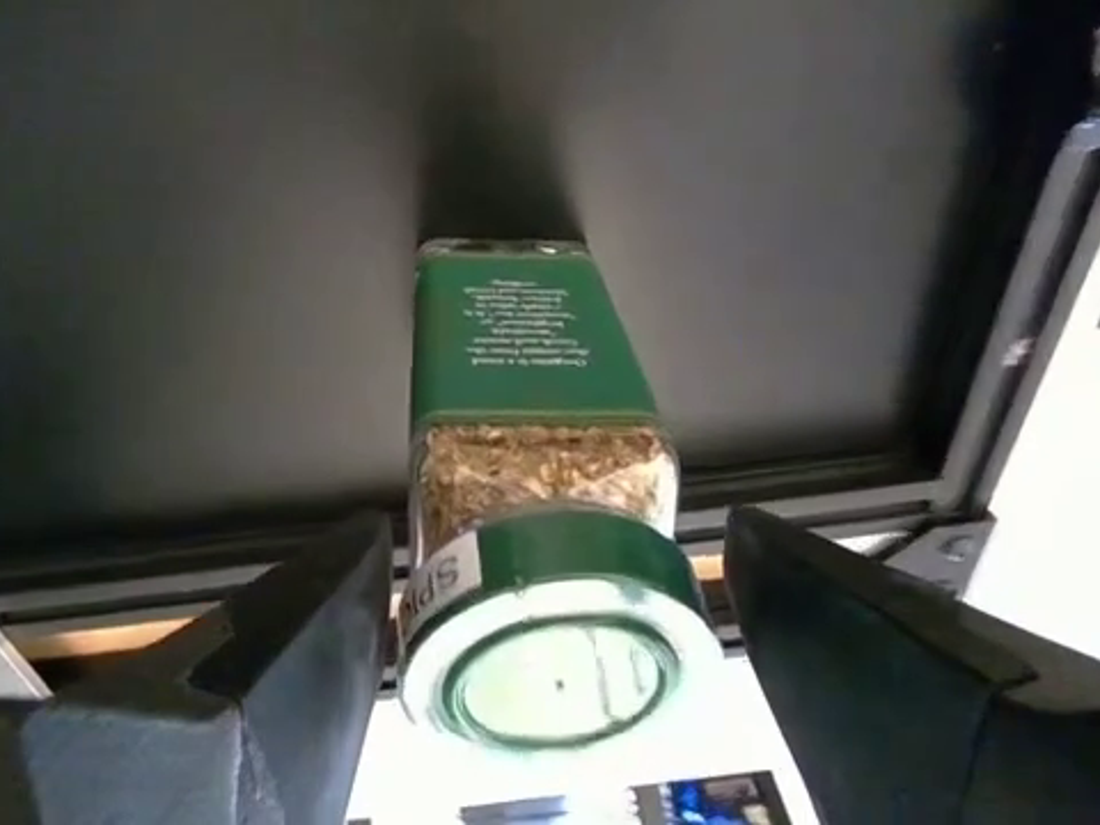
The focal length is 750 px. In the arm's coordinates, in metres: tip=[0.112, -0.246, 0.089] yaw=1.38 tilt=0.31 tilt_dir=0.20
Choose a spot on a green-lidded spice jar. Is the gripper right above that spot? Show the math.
Green-lidded spice jar: at (532, 393)
Going straight down, the gripper lands at: (568, 543)
Offset right in the picture: about -0.002 m
Offset up in the picture: about 0.011 m
Picture right, in the arm's axes = (cos(yaw), sin(yaw)) = (cos(1.38), sin(1.38)) = (0.190, 0.982)
Picture up, in the arm's axes = (-sin(yaw), cos(yaw)) = (-0.982, 0.190)
Move = offset right * picture right + offset up * picture up = -0.002 * (0.190, 0.982) + 0.011 * (-0.982, 0.190) = (-0.011, 0.000) m
New position = tip + move = (0.112, -0.246) + (-0.011, 0.000) = (0.101, -0.246) m
Distance to move = sqrt((-0.011)^2 + 0.000^2) = 0.011 m
Lined up (within 0.02 m)? 0.011 < 0.02, so yes
